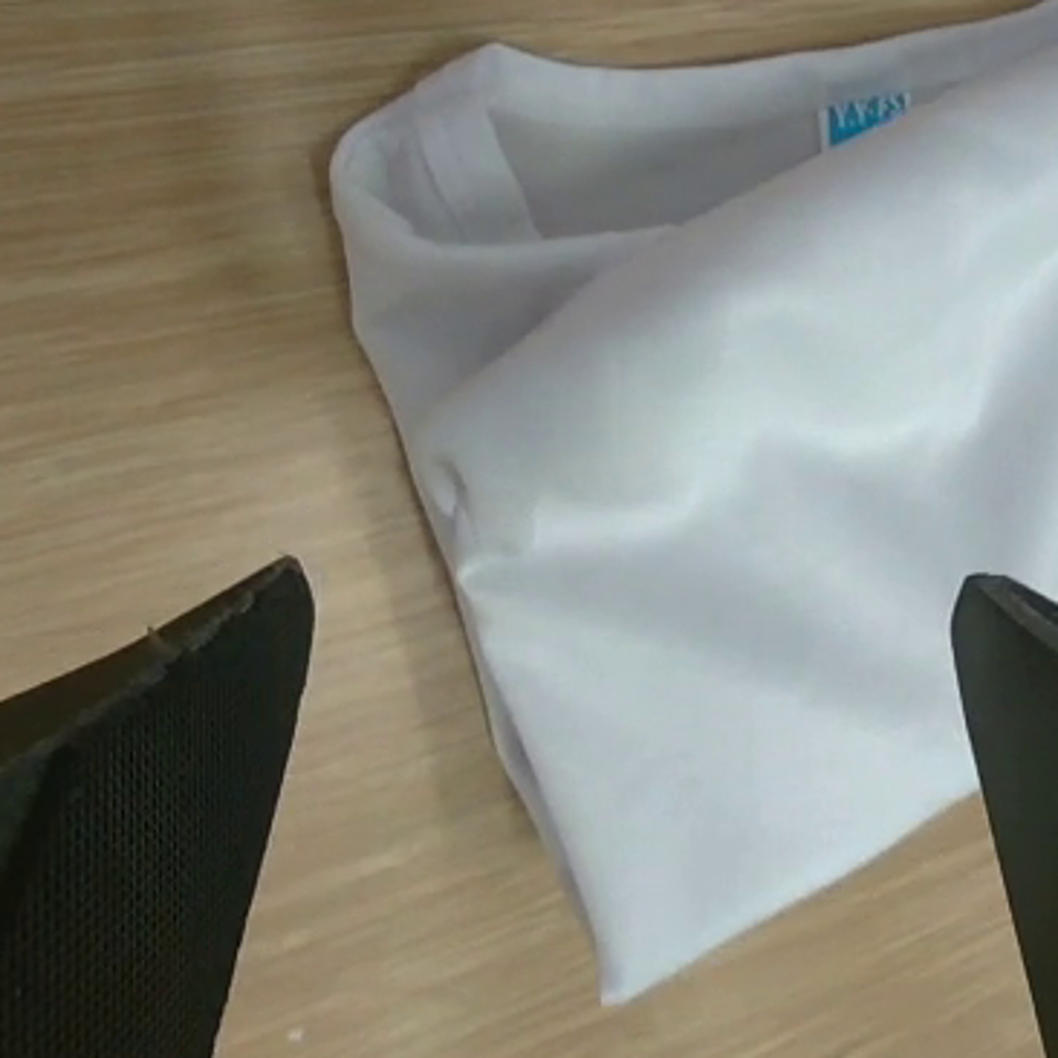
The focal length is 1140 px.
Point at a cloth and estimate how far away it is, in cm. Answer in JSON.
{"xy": [758, 351], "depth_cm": 20.8}
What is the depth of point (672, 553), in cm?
23.4
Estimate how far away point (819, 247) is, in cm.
20.8
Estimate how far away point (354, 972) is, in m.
0.27
